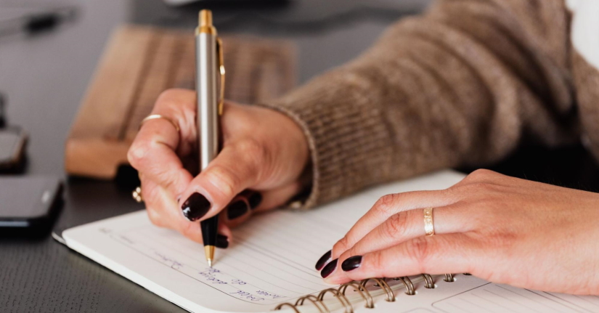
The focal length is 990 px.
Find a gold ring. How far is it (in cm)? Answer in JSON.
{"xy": [158, 118], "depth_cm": 51.4}
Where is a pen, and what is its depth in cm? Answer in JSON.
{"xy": [208, 110], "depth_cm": 50.8}
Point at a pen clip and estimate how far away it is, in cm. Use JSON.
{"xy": [222, 74], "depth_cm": 51.4}
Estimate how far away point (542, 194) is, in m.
0.451
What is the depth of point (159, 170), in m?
0.498
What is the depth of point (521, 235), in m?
0.429
